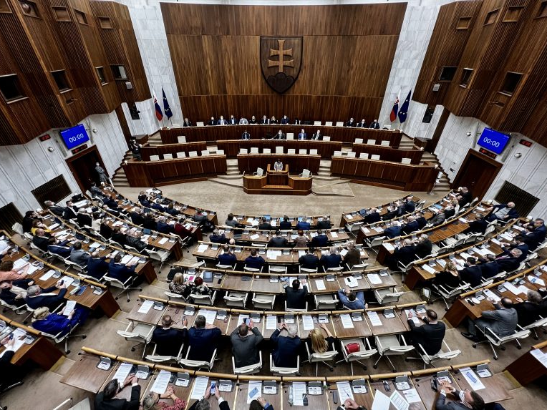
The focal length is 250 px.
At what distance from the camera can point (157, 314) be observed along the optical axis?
5493 millimetres

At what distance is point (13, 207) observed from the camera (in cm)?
922

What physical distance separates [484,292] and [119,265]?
30.5ft

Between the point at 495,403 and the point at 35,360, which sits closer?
the point at 495,403

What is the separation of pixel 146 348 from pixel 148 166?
10.2m

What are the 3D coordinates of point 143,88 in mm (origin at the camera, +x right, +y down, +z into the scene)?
(-8780, -7886, 16527)

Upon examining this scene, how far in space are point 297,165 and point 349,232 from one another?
237 inches

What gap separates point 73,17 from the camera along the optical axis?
35.6 ft

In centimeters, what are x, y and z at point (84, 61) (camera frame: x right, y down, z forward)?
(-897, -682, 1156)

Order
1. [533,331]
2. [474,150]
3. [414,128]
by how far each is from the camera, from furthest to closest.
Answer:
[414,128] > [474,150] > [533,331]

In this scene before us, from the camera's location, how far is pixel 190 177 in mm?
14651

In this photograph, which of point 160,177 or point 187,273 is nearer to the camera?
point 187,273

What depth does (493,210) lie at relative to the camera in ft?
31.4

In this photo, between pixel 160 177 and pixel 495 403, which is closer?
pixel 495 403

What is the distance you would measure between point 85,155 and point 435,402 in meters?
16.4

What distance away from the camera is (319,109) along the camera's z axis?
60.7 ft

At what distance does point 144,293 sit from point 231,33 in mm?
16765

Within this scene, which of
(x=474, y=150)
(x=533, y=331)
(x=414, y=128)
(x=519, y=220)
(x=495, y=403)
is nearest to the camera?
(x=495, y=403)

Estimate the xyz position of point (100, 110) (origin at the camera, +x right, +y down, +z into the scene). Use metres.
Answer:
(-9.04, -4.94, 12.77)

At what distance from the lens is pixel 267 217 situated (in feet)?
31.8

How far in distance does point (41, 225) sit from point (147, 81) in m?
12.6

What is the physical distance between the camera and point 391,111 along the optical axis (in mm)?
16982

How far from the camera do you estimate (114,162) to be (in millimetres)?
14873
